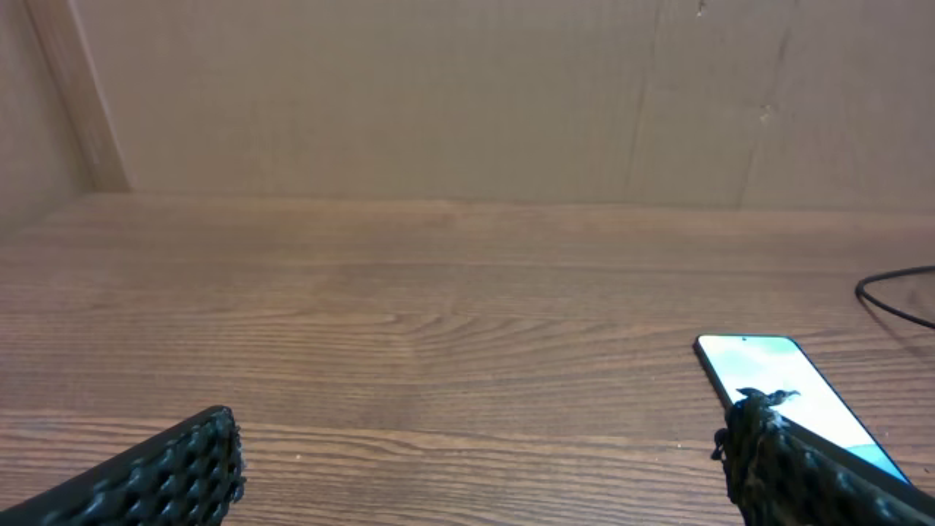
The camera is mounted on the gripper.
Prompt: how far the phone at <748, 360> from gripper fingers
Tell me briefly.
Response: The phone at <748, 360> is 12.9 inches away.

